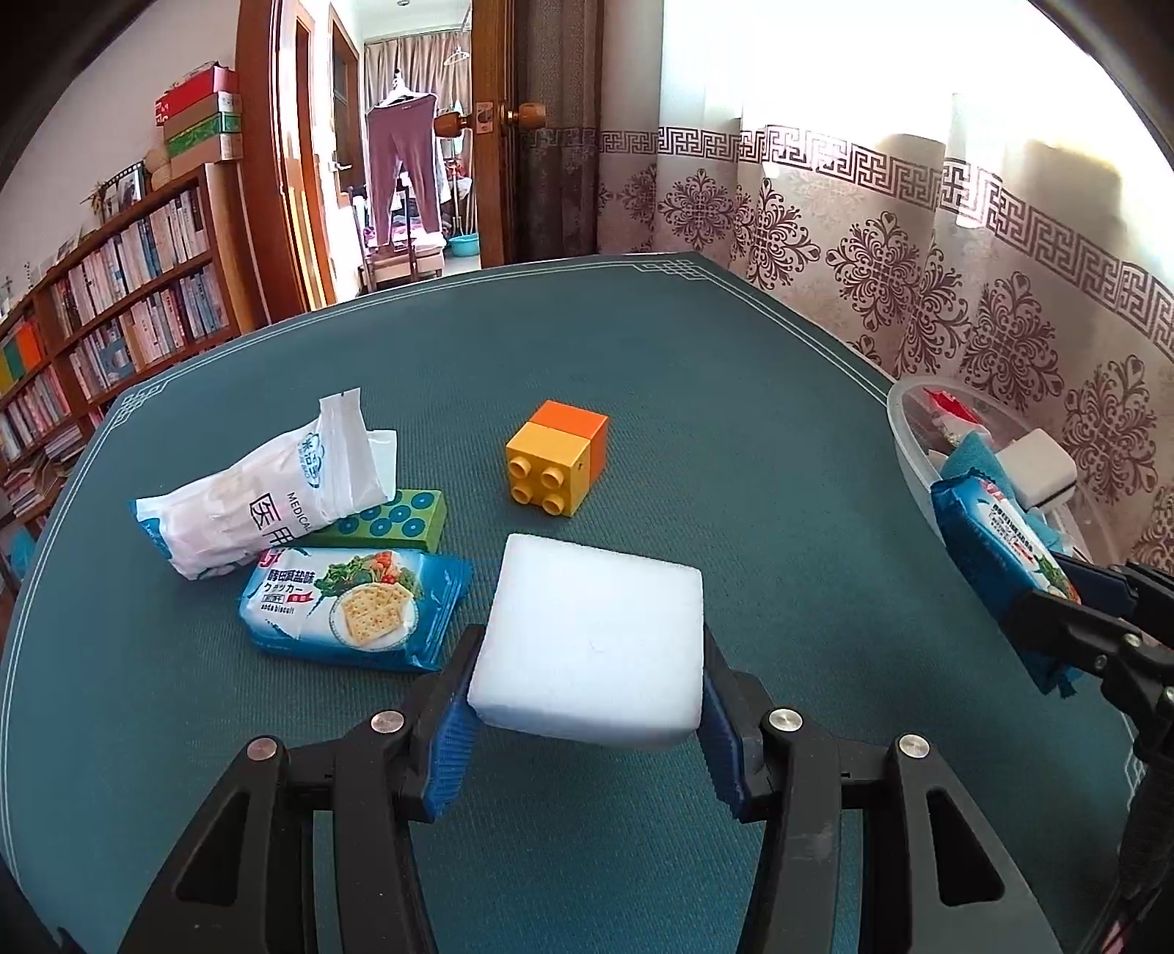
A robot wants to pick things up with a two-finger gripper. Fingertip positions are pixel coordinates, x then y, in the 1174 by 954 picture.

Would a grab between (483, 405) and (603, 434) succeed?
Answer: No

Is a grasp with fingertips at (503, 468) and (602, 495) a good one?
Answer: Yes

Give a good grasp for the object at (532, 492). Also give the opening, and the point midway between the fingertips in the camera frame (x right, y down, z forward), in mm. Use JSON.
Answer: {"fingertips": [[496, 440], [640, 496]], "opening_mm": 80, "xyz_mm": [-13, -24, 213]}

